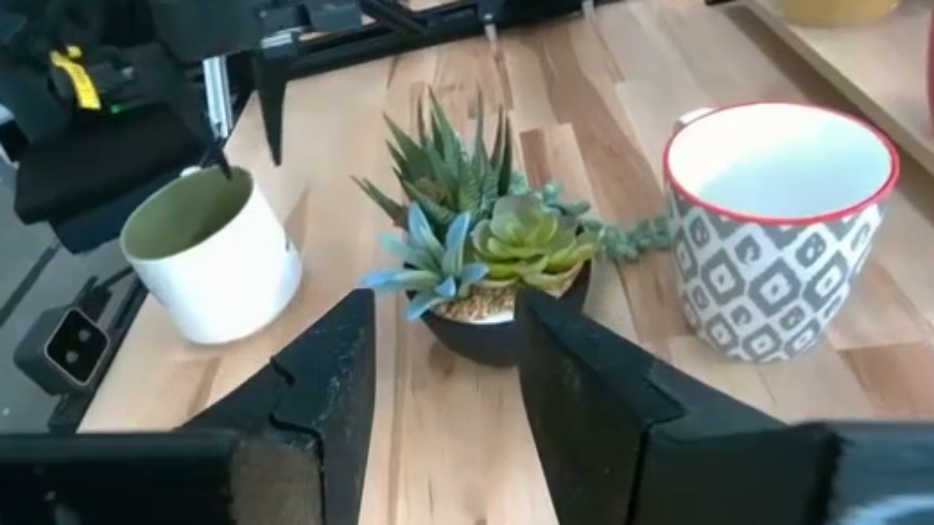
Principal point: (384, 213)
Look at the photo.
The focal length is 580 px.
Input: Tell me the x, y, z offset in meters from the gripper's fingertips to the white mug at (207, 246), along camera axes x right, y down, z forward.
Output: [-0.123, 0.002, 0.240]
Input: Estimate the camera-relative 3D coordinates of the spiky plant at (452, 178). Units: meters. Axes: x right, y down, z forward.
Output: [0.031, -0.018, 0.308]
